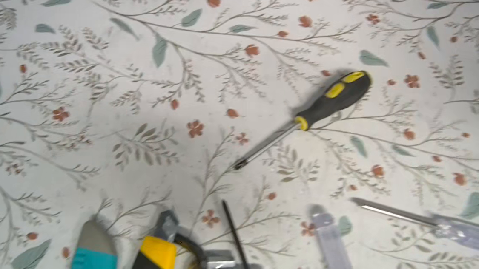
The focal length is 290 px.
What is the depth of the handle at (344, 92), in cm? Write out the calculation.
Physical span ≈ 8.3 cm
Endpoints: (299, 124), (369, 75)
Apparent span = √((369 − 299)² + (124 − 75)²) = 85 px
Distance = focal length × physical span / apparent span = 290 × 8.3 / 85 = 28.3 cm
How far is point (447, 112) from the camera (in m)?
0.294
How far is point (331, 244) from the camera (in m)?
0.242
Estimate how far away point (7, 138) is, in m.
0.262
